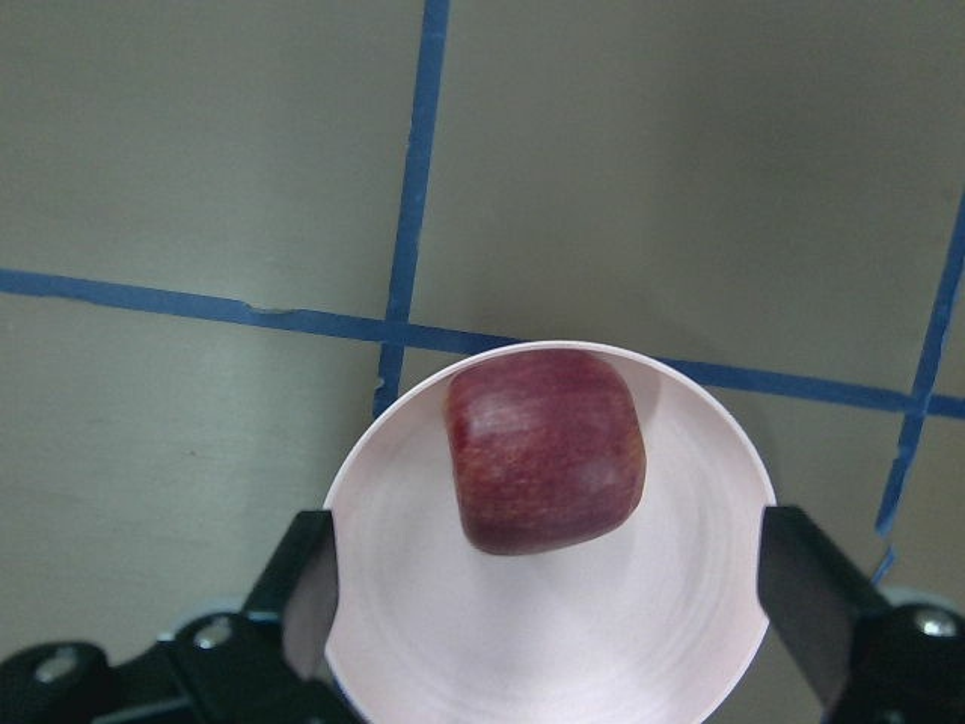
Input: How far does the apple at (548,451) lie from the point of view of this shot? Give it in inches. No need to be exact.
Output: 9 in
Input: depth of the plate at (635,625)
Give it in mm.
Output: 325 mm
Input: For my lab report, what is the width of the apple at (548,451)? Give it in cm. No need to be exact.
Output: 6 cm
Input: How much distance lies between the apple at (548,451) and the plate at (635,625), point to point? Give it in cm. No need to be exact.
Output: 14 cm
